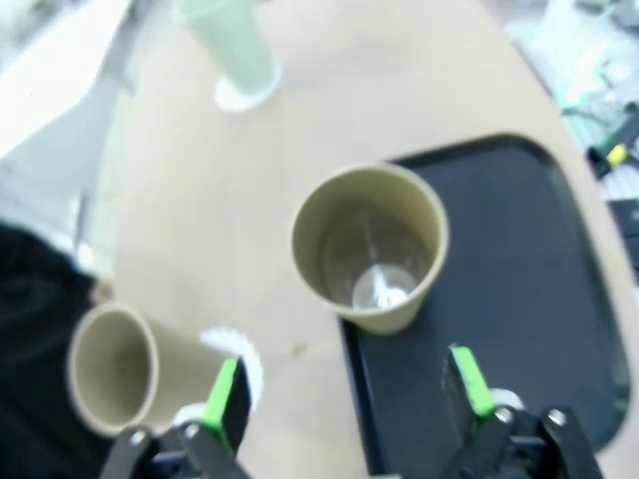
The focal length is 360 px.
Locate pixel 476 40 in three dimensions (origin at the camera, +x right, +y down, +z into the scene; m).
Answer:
(0.217, -0.283, 0.414)

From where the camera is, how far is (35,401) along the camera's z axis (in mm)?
370

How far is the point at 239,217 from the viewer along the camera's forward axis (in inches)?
16.06

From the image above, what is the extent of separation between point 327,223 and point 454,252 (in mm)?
158

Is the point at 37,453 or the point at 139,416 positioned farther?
the point at 37,453

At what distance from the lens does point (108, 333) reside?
23.6 centimetres

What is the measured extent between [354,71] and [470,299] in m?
0.319

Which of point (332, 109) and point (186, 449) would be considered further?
point (332, 109)

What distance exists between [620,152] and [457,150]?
334mm

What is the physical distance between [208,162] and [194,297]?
0.176 metres

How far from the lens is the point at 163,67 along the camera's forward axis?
0.557 metres

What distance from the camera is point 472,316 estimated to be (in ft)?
1.017

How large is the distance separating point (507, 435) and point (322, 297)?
13.0 centimetres

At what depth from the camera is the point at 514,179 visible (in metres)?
0.341

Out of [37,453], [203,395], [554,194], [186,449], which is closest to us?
[186,449]

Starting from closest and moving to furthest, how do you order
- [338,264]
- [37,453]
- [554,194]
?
[338,264]
[554,194]
[37,453]

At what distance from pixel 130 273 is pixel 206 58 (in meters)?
0.366

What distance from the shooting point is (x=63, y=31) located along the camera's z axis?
862 mm

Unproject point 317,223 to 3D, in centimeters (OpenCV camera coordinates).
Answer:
(-0.1, -1.4, 22.7)

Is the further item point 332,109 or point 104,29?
point 104,29

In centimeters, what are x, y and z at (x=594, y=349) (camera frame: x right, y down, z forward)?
(26.1, 9.8, 26.6)

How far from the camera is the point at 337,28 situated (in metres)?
0.478

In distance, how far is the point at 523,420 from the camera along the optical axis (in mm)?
88
